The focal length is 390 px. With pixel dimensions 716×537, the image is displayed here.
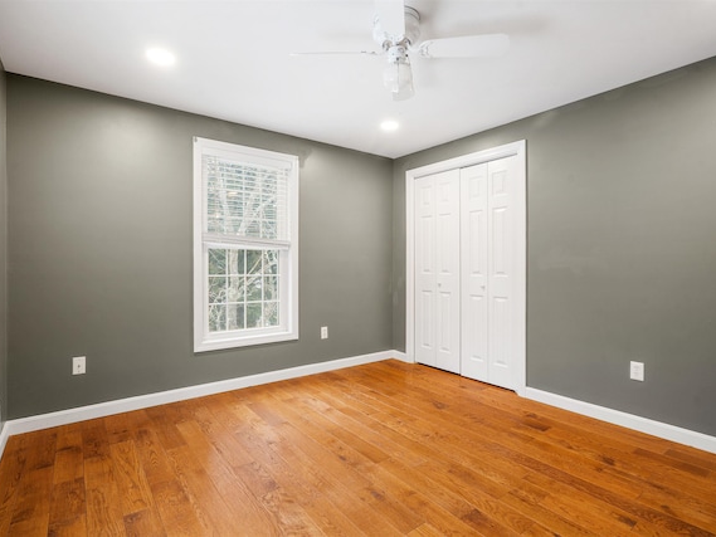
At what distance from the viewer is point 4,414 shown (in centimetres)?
242

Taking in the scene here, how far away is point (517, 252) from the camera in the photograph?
3.42 meters

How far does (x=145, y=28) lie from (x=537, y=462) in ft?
10.7

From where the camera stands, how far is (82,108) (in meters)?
2.77

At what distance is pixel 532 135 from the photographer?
11.0 ft

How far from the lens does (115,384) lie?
2.89 m

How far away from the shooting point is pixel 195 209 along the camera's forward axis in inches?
127

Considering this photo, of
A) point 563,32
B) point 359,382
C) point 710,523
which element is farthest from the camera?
point 359,382

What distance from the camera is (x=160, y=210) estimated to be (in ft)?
10.1

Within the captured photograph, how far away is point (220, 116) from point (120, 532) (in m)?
2.96

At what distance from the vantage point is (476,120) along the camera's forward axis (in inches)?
136

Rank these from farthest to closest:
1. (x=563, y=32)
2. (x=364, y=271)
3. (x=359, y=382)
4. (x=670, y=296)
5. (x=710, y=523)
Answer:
(x=364, y=271) > (x=359, y=382) > (x=670, y=296) > (x=563, y=32) > (x=710, y=523)

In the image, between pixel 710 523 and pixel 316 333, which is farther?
pixel 316 333

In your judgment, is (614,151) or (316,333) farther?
(316,333)

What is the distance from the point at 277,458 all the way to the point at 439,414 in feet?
4.24

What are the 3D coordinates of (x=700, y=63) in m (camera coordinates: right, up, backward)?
(2.14, 1.28, -2.49)

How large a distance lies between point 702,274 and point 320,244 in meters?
3.00

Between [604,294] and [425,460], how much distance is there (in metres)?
1.82

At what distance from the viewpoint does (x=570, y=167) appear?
3109mm

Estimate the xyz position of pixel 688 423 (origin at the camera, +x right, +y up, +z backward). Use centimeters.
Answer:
(210, -98, -253)

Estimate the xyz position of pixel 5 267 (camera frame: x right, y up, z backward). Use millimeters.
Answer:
(-2280, 8, -2463)

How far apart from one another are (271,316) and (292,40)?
95.6 inches

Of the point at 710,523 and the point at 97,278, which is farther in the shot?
the point at 97,278
